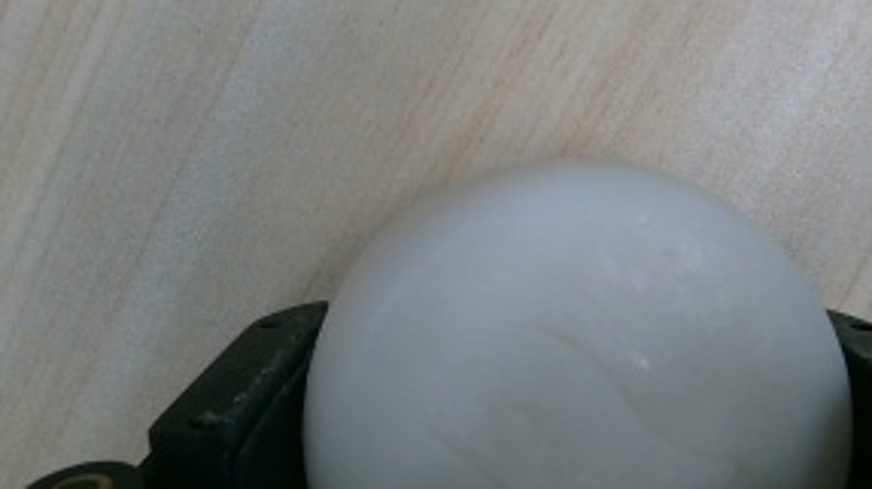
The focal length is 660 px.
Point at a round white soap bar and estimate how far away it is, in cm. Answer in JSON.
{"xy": [581, 432], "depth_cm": 6.9}
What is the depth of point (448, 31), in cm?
10.0
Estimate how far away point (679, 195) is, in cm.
7.4
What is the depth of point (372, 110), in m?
0.101
